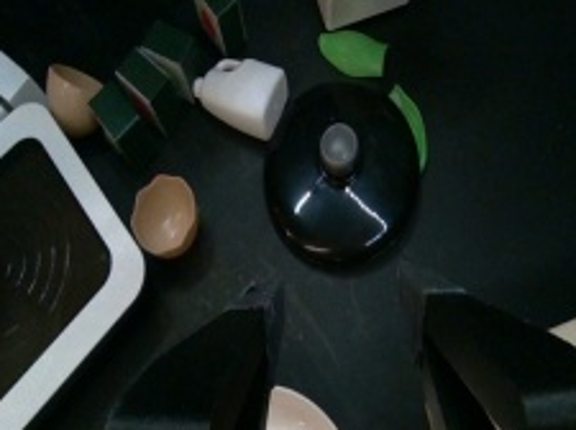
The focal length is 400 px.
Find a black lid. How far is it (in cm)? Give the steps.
Position in the image: (341, 170)
Endpoints: (267, 172), (418, 172)
Apparent span = 418 − 267 = 151 px
Actual span ≈ 10.1 cm
Distance = focal length × actual span ÷ apparent span = 400 × 10.1 ÷ 151 = 26.8 cm
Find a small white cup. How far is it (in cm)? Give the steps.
Position in the image: (249, 95)
Endpoints: (208, 73), (281, 109)
Apparent span = √((281 − 208)² + (109 − 73)²) = 81 px
Actual span ≈ 5.7 cm
Distance = focal length × actual span ÷ apparent span = 400 × 5.7 ÷ 81 = 28.1 cm
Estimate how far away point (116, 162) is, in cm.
29.0
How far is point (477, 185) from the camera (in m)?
0.275
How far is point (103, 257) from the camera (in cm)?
23.7
